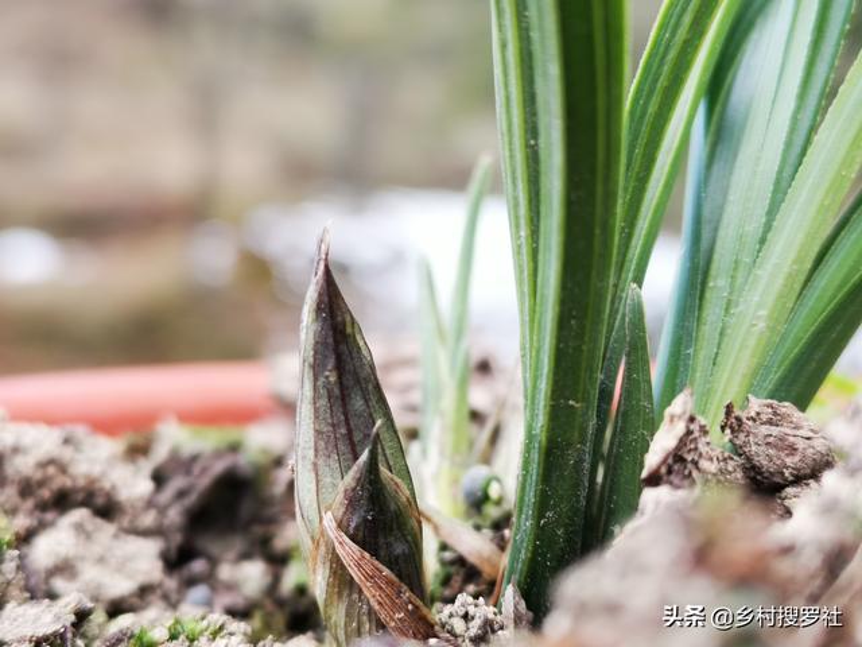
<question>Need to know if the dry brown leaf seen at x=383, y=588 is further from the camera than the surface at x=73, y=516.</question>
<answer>no</answer>
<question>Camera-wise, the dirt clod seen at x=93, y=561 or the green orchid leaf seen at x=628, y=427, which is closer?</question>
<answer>the green orchid leaf</answer>
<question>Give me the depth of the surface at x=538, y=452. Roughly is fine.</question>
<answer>13 centimetres</answer>
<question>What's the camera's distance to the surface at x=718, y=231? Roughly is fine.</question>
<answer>14 centimetres</answer>
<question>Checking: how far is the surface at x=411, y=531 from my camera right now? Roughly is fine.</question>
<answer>13 centimetres</answer>
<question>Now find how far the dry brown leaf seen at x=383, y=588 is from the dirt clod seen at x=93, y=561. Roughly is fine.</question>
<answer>5 centimetres</answer>
